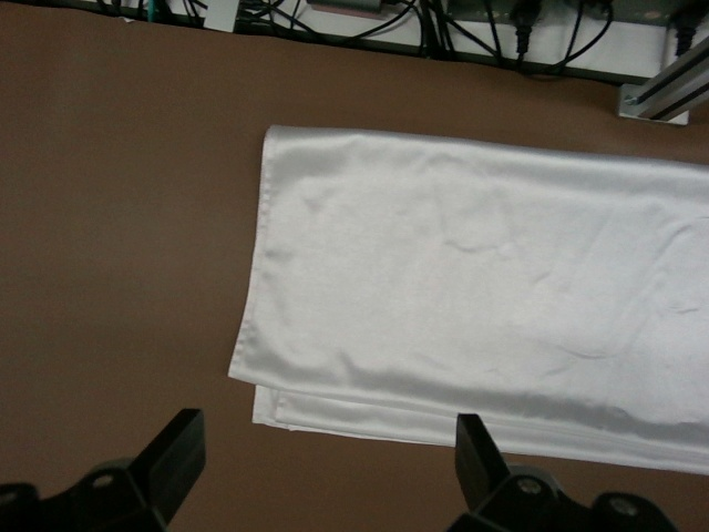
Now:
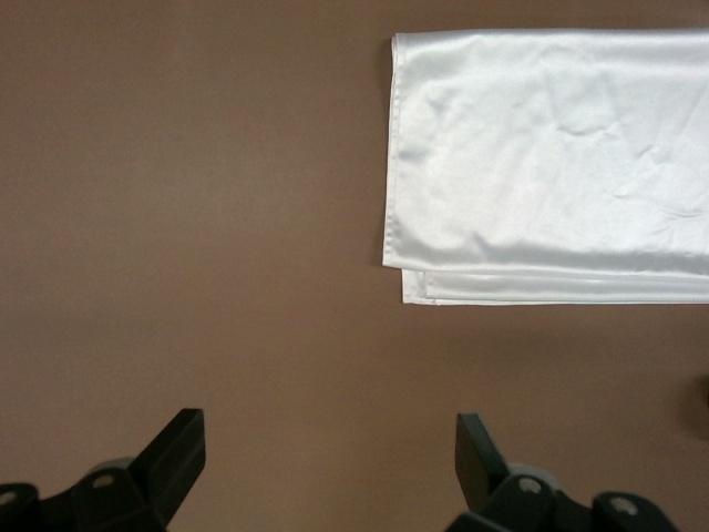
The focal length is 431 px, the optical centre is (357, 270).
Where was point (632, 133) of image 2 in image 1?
[527, 256]
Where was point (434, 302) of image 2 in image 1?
[287, 426]
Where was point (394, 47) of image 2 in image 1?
[266, 138]
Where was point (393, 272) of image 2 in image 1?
[245, 386]
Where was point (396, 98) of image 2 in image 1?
[265, 191]
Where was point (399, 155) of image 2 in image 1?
[265, 253]
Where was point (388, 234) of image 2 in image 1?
[240, 341]
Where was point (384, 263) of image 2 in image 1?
[230, 374]
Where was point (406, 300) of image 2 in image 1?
[255, 420]
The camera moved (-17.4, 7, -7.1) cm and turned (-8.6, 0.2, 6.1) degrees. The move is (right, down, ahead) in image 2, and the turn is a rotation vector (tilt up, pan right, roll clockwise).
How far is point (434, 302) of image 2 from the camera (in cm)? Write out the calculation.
Same point in image 1: (287, 426)
Lens distortion: small
Corrected for the turn = (287, 426) rotated by (8.6, -0.2, -6.1) degrees = (301, 363)
Parallax in x = 301 − 434 = -133 px
Pixels from centre = 301 − 357 = -56 px
Depth = (focal length × move right − pixels from centre × move ahead) / parallax = (431 × (-17.4) − (-56) × (-7.1)) / (-133) = (-7499.4 − 397.6) / (-133) = -7897 / (-133) = 59.4 cm
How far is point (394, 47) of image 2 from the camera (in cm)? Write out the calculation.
Same point in image 1: (266, 138)
Lens distortion: small
Corrected for the turn = (266, 138) rotated by (8.6, -0.2, -6.1) degrees = (241, 75)
Parallax in x = 241 − 394 = -153 px
Pixels from centre = 241 − 357 = -116 px
Depth = (focal length × move right − pixels from centre × move ahead) / parallax = (431 × (-17.4) − (-116) × (-7.1)) / (-153) = (-7499.4 − 823.6) / (-153) = -8323 / (-153) = 54.4 cm
